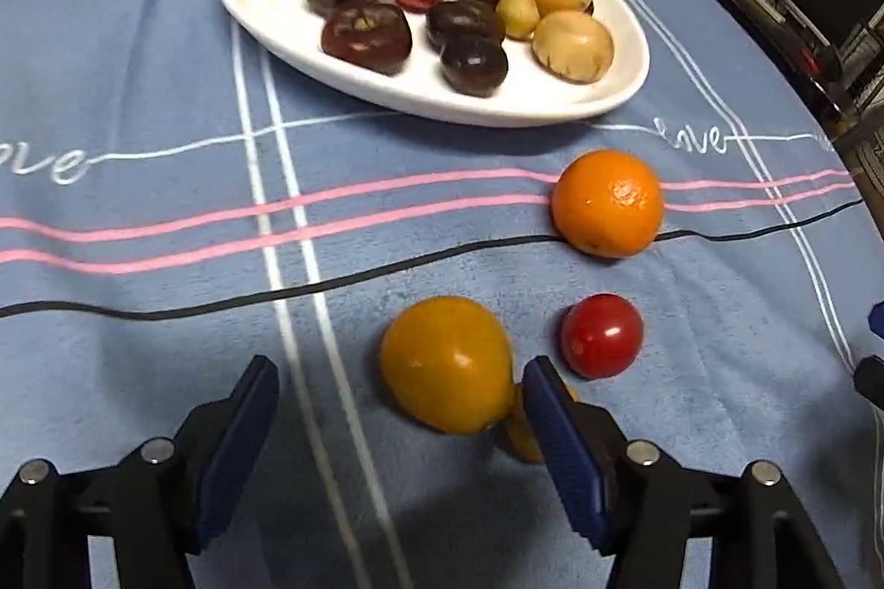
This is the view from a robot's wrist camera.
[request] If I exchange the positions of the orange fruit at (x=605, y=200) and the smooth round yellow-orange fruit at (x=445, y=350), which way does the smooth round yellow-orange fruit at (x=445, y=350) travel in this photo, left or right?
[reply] right
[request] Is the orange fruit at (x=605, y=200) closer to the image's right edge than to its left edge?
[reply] yes
